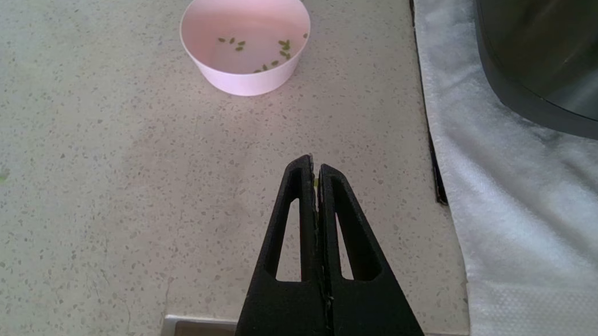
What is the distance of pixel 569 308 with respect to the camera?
0.29 meters

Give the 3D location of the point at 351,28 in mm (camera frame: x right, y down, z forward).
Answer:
(57, -153, 422)

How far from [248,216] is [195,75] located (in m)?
0.16

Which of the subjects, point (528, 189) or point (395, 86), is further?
point (395, 86)

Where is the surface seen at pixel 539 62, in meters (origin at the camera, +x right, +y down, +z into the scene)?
(0.175, -0.077, 0.287)

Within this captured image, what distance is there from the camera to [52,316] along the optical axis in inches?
10.48

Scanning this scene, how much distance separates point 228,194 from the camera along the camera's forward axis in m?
0.32

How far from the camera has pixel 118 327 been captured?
266 millimetres

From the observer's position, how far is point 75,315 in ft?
0.88

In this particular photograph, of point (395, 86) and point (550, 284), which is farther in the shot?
point (395, 86)

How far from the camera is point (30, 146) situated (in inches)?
12.98

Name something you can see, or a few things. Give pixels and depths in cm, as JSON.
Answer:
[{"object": "cloth", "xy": [527, 204], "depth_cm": 32.1}, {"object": "pink bowl", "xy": [245, 35], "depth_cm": 40.0}]

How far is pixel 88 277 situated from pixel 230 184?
0.14 metres

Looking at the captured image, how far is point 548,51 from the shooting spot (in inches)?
11.04

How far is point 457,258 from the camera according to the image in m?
0.31

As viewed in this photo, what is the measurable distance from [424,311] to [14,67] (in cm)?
44.9

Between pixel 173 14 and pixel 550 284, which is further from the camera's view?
pixel 173 14

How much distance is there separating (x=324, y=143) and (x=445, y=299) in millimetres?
163
